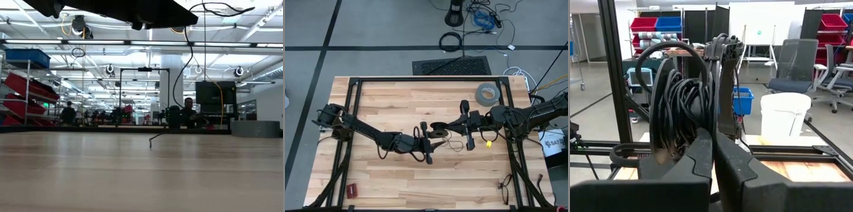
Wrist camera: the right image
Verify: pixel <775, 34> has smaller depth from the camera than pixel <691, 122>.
No.

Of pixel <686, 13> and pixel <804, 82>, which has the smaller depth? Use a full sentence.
Comparing pixel <686, 13> with pixel <804, 82>, the nearer to the camera is pixel <804, 82>.

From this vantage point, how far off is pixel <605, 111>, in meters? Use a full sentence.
In camera coordinates, pixel <605, 111> has a depth of 2.92 m.

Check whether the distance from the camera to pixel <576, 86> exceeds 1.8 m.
Yes.

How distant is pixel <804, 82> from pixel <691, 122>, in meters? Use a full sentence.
In the real scene, pixel <691, 122> and pixel <804, 82> are separated by 2.86 m, point to point.

